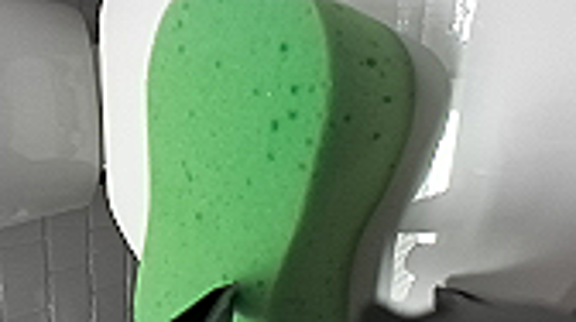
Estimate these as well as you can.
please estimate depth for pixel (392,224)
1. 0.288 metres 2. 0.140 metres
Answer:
2
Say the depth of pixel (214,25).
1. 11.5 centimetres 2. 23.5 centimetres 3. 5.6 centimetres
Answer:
1
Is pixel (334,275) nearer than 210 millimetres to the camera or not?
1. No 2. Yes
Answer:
2
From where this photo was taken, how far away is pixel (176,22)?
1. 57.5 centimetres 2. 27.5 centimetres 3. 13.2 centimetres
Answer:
3
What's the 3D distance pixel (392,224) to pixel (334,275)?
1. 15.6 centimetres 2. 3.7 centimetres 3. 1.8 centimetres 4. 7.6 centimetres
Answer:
2
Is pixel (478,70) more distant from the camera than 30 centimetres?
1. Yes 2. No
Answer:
2
